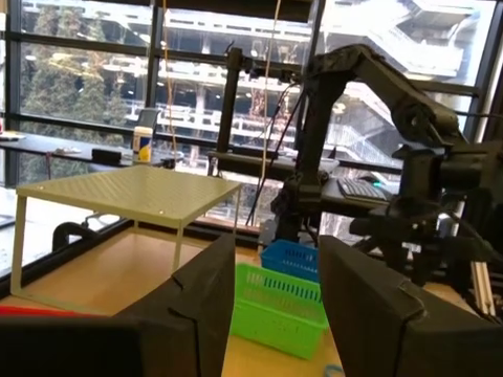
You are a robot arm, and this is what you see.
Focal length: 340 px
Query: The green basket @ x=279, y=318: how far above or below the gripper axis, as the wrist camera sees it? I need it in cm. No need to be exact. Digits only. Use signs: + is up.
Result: -23
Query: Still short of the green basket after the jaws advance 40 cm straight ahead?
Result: nope
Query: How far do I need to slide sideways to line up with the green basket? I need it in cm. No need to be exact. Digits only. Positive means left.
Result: -3
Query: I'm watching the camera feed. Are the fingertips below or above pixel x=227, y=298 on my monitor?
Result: above
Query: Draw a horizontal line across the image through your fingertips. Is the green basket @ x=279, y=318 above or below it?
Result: below
